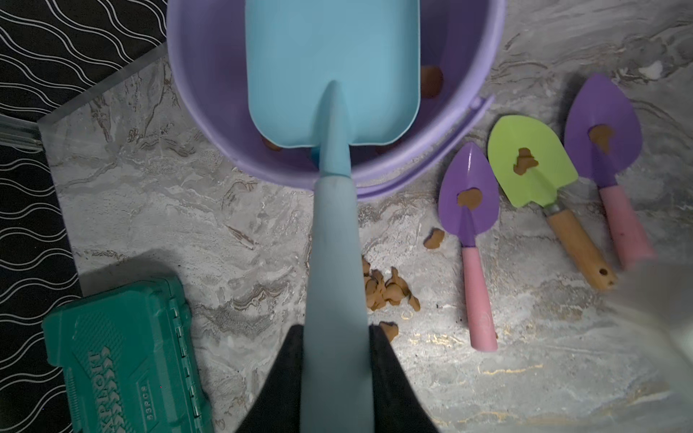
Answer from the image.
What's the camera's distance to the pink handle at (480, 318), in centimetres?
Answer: 26.0 centimetres
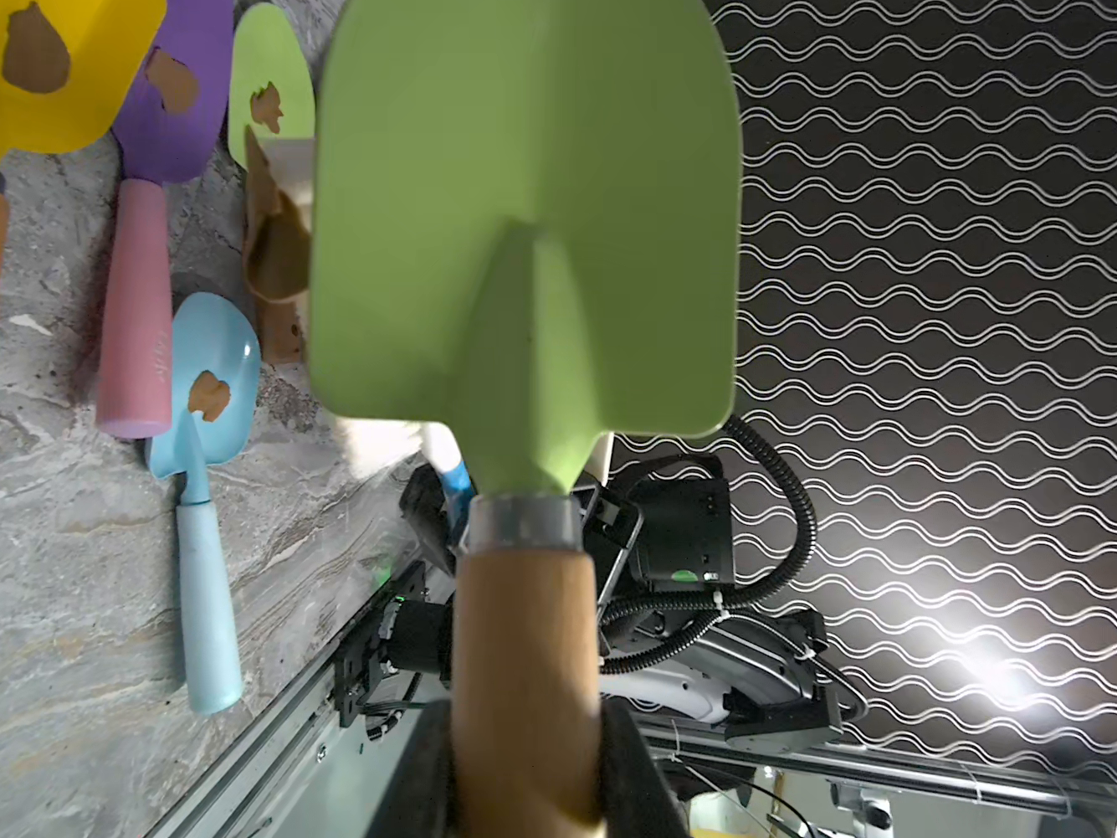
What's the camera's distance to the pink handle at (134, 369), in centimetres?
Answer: 22.2 centimetres
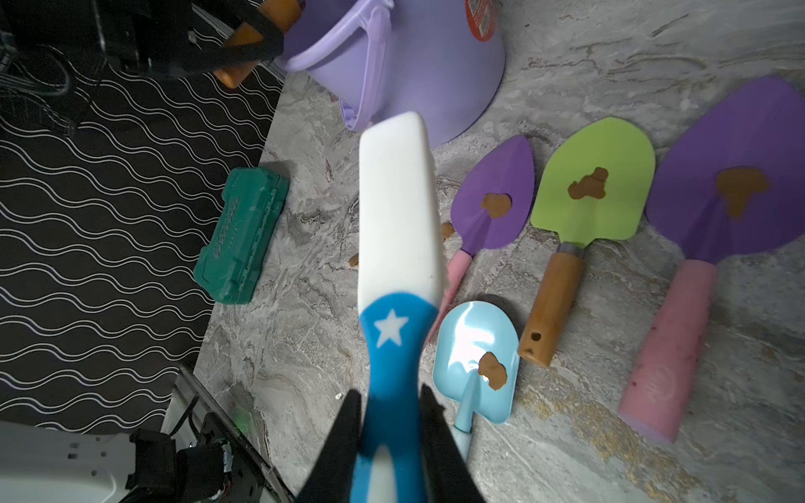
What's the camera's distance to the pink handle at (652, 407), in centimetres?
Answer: 15.5 centimetres
